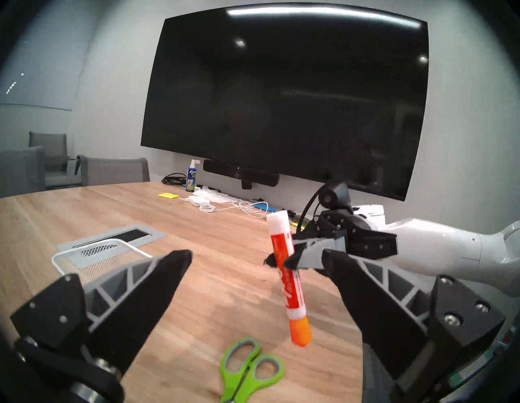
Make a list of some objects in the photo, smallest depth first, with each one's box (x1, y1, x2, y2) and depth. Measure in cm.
green scissors: [220, 337, 284, 403]; 19.1 cm
white mesh basket: [51, 239, 152, 286]; 24.2 cm
gray office chair: [78, 155, 150, 186]; 88.7 cm
large black television: [141, 3, 429, 200]; 93.3 cm
white cable: [180, 198, 269, 218]; 103.3 cm
black soundbar: [203, 159, 280, 190]; 109.9 cm
blue spray bottle: [185, 159, 200, 192]; 113.6 cm
black cable: [161, 172, 186, 185]; 132.3 cm

